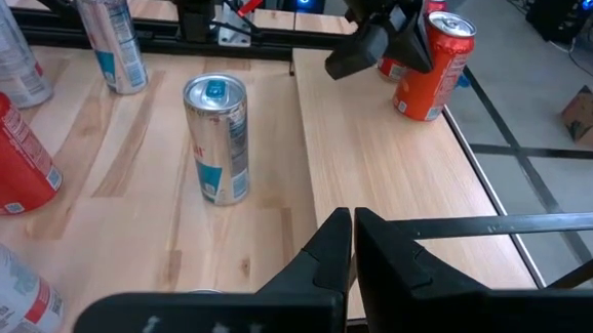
> Turned a quarter turn clockwise, would the red can at [423, 93] sit above the drink can at [215, 91] in the picture?
A. no
B. yes
A. no
> Which way would you flick the red can at [423, 93], left or right from the camera's view, to shrink its gap to the drink can at [215, 91]?
A. right
B. left
B. left
> Were both items moved onto the same ray from the camera without changing their distances, which would be the occluder, the red can at [423, 93] or the drink can at [215, 91]?
A. the drink can
B. the red can
A. the drink can
